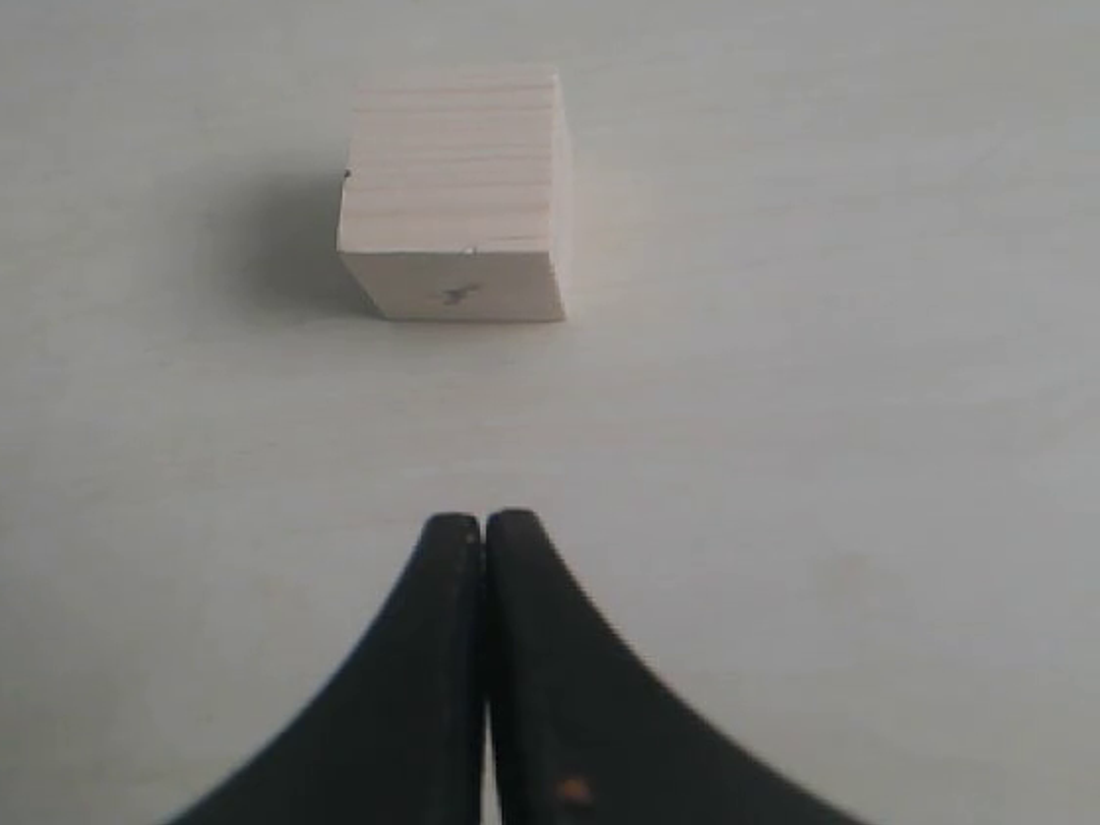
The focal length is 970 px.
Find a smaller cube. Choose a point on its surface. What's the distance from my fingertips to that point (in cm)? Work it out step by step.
Where the fingertips would meet: pixel (480, 589), depth ≈ 12.0 cm
Smaller cube: pixel (457, 193), depth ≈ 22.5 cm
Forward = object depth - fingertip depth = 22.5 - 12.0 = 10.5 cm
Right of the fingertips ≈ -0.4 cm
Down from the fingertips ≈ -6.2 cm
Total distance = √(forward² + right² + down²) = √(10.5² + (-0.4)² + (-6.2)²) = 12.2 cm
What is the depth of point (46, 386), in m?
0.284
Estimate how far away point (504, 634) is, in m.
0.090
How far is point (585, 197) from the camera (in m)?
0.274
